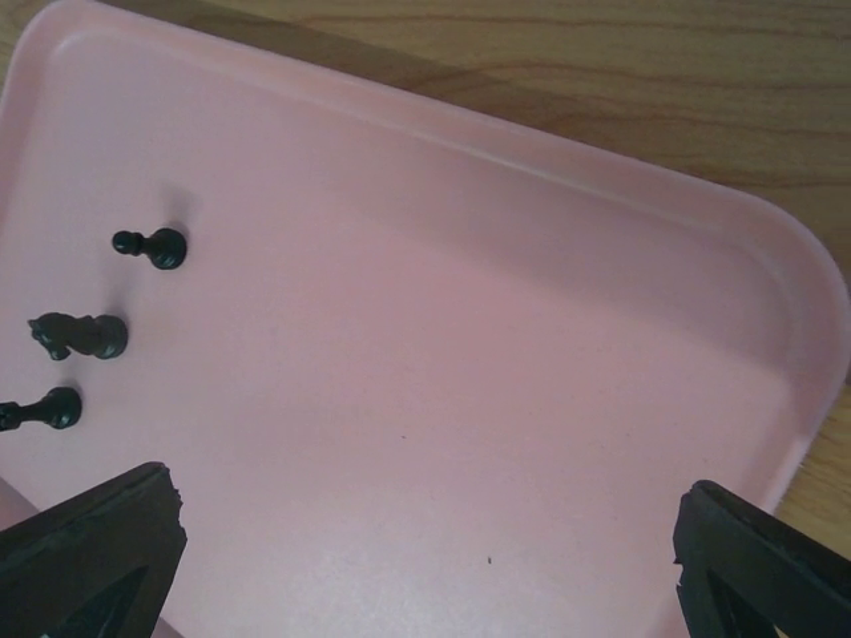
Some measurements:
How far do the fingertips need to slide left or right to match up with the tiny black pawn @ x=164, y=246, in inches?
Left 4 in
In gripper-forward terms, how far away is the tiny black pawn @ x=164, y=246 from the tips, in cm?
~11 cm
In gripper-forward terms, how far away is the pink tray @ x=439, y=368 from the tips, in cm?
~7 cm
